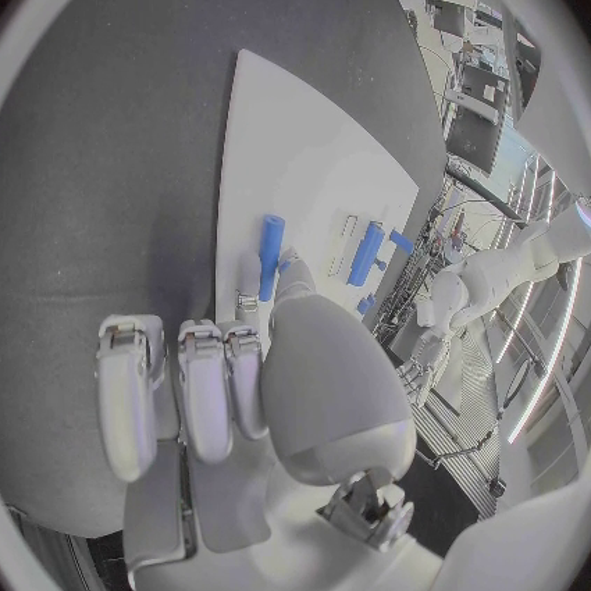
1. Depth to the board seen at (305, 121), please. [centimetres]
10.4
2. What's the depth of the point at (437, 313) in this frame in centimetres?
33.3
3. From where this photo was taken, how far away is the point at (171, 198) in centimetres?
7.8
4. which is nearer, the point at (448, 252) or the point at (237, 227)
point at (237, 227)
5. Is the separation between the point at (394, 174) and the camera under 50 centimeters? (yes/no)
yes
